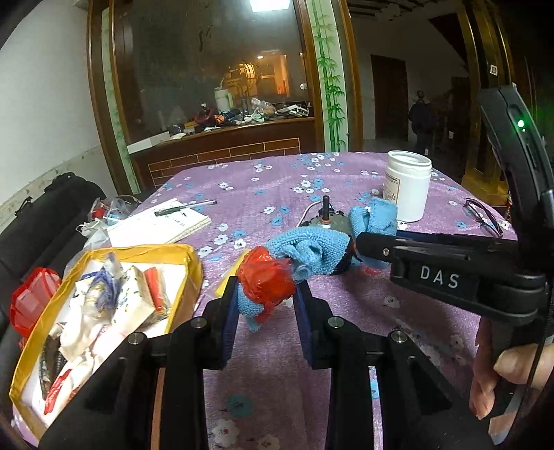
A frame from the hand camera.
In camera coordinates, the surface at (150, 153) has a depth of 1.174 m.
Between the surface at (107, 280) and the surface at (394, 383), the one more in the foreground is the surface at (394, 383).
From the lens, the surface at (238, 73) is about 1.065 m away.
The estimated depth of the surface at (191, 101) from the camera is 1.174 m.
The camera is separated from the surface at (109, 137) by 1.171 m.
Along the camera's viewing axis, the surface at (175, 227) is 0.381 m out.
